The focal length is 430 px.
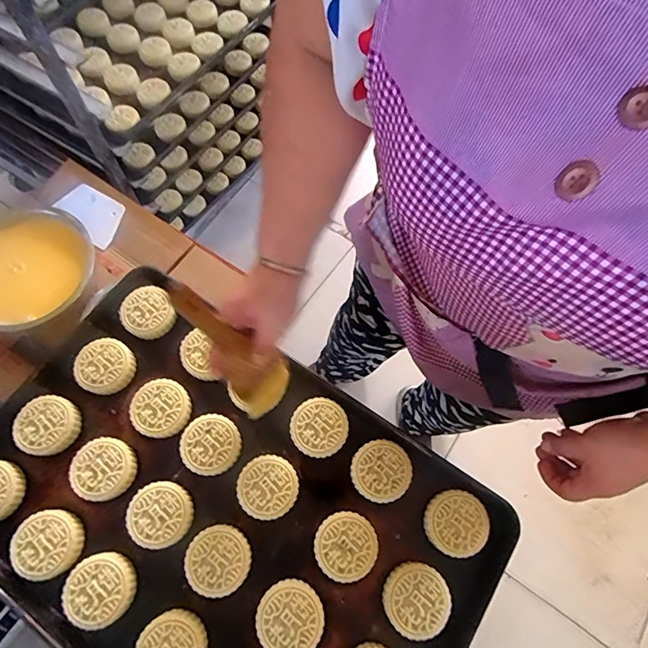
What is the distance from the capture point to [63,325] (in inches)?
30.58

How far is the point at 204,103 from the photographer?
42.07 inches

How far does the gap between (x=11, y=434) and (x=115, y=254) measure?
40.1cm

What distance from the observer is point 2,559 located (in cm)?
48.0

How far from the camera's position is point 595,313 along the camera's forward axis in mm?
223

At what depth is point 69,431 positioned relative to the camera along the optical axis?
0.527 meters

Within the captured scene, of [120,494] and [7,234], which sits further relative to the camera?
[7,234]

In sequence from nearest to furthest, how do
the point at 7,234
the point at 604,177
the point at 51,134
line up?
the point at 604,177 → the point at 7,234 → the point at 51,134

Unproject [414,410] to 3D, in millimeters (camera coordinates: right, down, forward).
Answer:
(224, 216, 1073)

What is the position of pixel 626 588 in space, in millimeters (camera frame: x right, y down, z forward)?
(764, 670, 1093)

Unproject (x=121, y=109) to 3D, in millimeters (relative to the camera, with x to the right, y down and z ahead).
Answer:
(-432, -456, 919)

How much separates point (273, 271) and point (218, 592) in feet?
1.159

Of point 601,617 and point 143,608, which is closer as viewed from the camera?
point 143,608

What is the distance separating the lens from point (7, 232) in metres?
0.734

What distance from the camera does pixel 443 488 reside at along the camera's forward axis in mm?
520

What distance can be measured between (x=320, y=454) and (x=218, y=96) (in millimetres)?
965

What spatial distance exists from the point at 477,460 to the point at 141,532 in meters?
0.967

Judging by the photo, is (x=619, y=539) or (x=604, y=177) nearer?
(x=604, y=177)

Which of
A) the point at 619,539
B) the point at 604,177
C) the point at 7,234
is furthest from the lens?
the point at 619,539

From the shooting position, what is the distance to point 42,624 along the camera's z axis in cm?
45.2

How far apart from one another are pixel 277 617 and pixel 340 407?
236 millimetres

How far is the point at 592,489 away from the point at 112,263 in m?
0.816

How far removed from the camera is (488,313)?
1.156 feet
